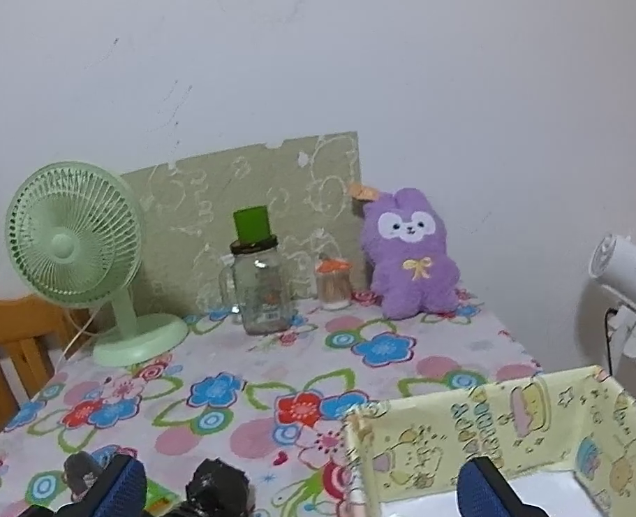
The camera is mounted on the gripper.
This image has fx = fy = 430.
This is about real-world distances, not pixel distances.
A straight line from the spot at (364,105) to the spot at (260,483) would be sixty centimetres long.
The depth at the spot at (204,77) is sixty-eight centimetres.
The range from the camera to the spot at (151,126) is seventy centimetres.
The camera sees the spot at (260,483) at a depth of thirty-three centimetres.
Looking through the camera, the spot at (246,0) is about sixty-five centimetres away.
The Euclidean distance from the spot at (246,0) to the spot at (353,512) measures seventy-six centimetres.
From the lens, the spot at (132,426) is about forty-four centimetres away.
The spot at (353,512) is at a depth of eighteen centimetres.
